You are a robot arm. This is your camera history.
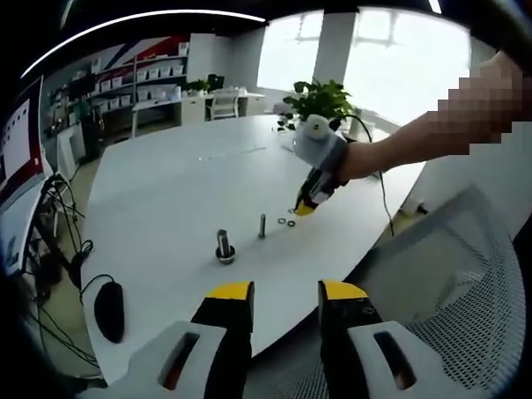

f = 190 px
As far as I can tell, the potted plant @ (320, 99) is 87.7 centimeters from the camera.
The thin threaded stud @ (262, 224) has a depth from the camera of 38.1 centimeters.
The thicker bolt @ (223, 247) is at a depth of 31.3 centimeters.
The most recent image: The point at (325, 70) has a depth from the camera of 230.2 centimeters.
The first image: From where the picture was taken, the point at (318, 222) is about 44.1 centimeters away.
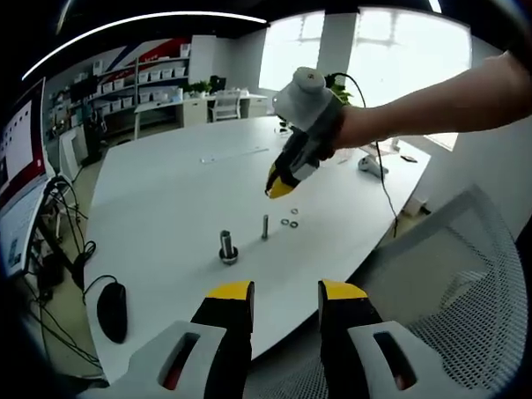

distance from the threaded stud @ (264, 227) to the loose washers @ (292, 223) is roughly 8.6 centimeters
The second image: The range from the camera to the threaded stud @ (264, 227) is 37.5 centimeters.
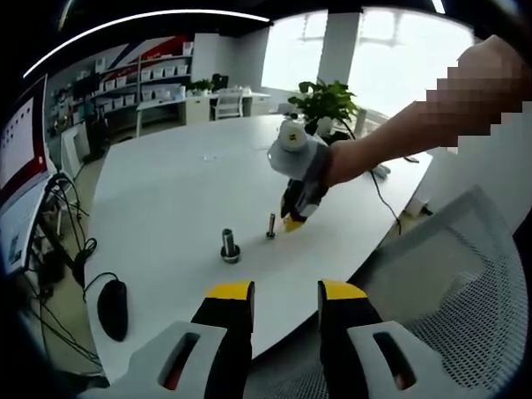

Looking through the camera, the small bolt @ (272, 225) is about 38.0 centimeters away.
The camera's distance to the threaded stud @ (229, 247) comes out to 31.6 centimeters.
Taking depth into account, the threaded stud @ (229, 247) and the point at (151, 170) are 48.9 centimeters apart.
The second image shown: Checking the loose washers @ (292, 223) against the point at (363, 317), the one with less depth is the point at (363, 317).
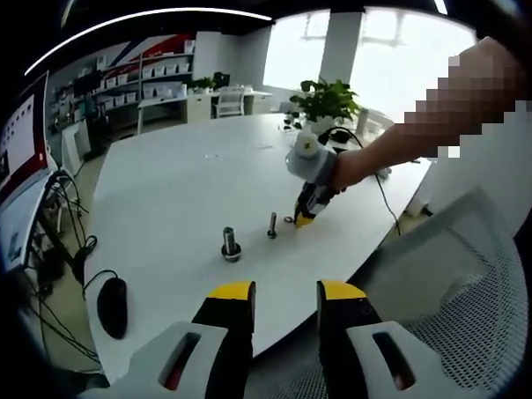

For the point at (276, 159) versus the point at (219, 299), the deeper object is the point at (276, 159).
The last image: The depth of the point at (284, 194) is 52.2 centimeters.
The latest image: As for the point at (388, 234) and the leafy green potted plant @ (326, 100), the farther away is the leafy green potted plant @ (326, 100).
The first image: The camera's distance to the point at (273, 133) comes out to 106.1 centimeters.
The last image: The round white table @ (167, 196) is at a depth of 46.1 centimeters.
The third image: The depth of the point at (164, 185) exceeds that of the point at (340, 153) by 25.3 centimeters.
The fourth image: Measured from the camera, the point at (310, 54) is 251.1 centimeters away.
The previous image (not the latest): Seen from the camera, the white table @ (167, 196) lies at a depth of 46.9 centimeters.
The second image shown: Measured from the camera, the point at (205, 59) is 342.0 centimeters away.
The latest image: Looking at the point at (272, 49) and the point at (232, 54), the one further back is the point at (232, 54).
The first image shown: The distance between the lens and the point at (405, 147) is 21.3 centimeters.
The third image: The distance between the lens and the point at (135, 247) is 31.9 centimeters.
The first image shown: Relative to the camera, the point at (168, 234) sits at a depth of 36.2 centimeters.
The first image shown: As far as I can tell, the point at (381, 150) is 24.0 centimeters from the camera.
